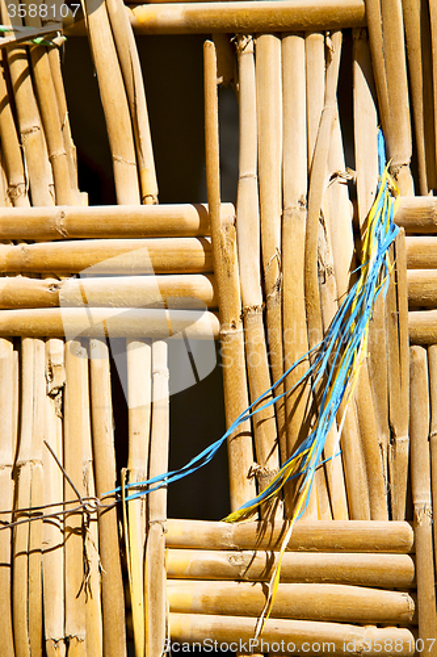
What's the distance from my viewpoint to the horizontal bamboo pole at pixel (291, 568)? 56.2 centimeters
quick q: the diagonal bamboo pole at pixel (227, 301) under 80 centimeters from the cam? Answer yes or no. yes
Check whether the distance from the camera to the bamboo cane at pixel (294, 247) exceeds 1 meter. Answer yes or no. no
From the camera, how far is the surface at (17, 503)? 57.6 centimeters
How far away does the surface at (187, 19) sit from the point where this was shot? 58.7 centimeters
